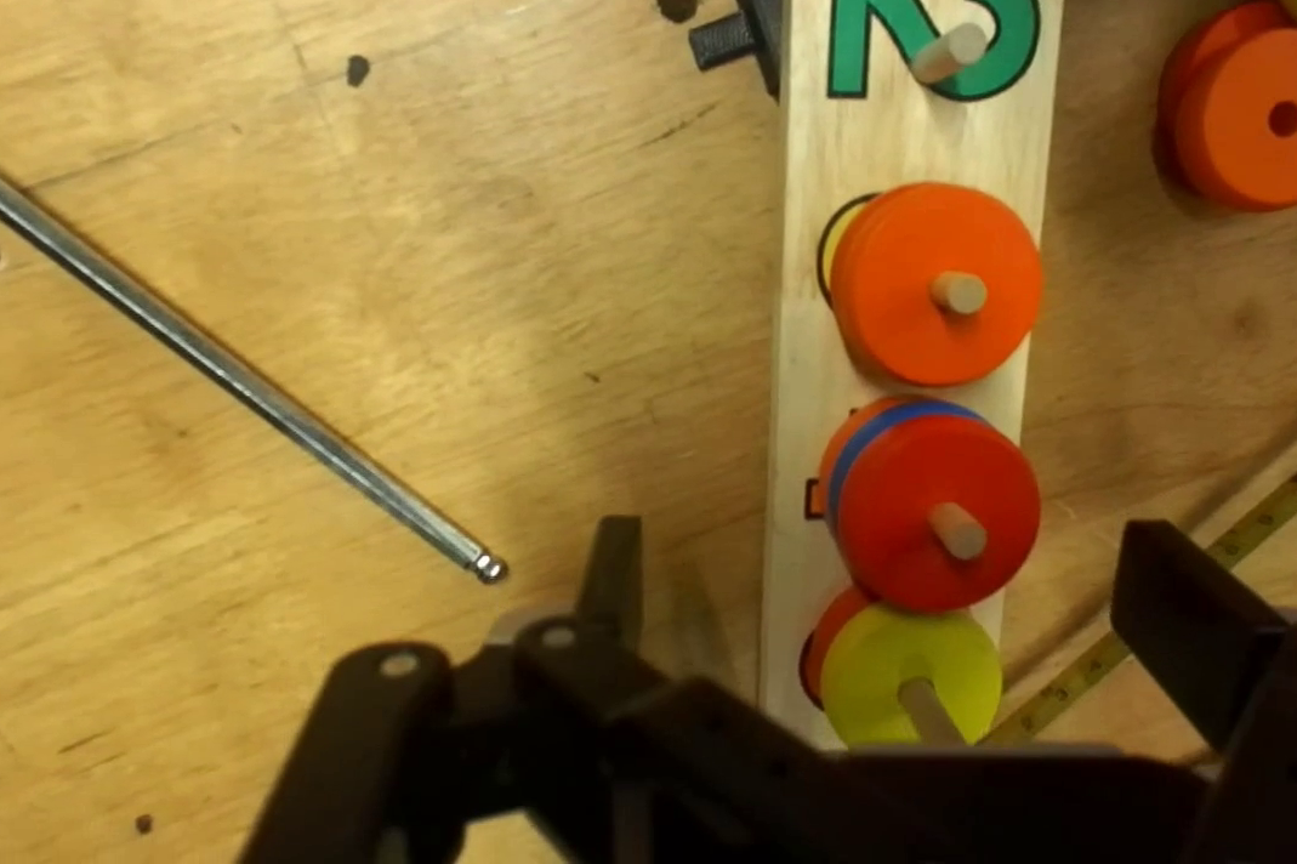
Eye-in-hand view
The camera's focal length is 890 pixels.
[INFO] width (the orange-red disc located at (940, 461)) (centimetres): 3.6
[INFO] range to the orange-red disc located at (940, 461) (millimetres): 159
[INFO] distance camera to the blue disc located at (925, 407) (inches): 6.6
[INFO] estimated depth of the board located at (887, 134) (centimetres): 17.4
